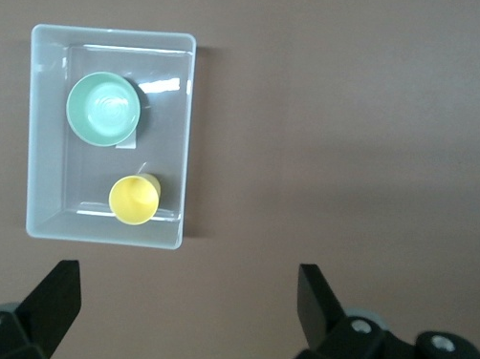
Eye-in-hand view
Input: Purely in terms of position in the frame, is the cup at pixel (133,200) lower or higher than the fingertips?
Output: Higher
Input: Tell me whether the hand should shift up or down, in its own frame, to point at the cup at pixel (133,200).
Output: Down
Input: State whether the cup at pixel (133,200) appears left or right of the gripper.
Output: Left
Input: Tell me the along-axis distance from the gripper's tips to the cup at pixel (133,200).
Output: 41.6 centimetres
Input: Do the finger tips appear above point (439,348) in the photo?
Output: Yes
